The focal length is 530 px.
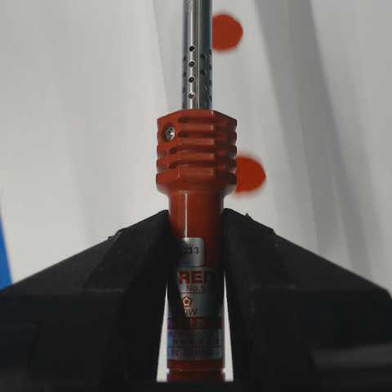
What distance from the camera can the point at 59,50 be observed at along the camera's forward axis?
0.248 m

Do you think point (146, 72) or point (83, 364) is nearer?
point (83, 364)

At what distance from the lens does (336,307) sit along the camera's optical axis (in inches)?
3.11

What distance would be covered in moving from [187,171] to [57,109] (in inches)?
4.79

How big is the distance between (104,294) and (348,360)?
0.038 m

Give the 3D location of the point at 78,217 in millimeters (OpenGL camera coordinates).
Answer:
(-55, -10, -247)

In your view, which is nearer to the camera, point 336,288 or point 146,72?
point 336,288

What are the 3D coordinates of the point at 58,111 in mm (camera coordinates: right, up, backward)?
(-64, 39, -248)

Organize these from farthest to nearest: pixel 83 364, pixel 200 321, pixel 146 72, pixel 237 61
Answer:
pixel 146 72
pixel 237 61
pixel 200 321
pixel 83 364

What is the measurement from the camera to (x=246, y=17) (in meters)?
0.222

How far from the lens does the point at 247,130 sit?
219mm

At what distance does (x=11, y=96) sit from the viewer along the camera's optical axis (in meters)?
0.249

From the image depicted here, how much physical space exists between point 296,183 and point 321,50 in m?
0.066

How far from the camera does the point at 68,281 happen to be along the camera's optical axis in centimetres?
9.1

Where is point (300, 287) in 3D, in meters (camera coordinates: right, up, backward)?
(0.017, -0.015, -0.085)

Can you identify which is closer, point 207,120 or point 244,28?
point 207,120

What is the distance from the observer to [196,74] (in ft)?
0.516

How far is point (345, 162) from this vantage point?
0.792 feet

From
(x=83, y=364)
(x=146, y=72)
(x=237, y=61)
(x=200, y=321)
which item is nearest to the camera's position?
(x=83, y=364)

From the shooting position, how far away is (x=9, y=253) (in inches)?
9.80

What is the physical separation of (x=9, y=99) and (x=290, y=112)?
129mm

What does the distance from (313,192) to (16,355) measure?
19.0cm

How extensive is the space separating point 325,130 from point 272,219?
52 millimetres
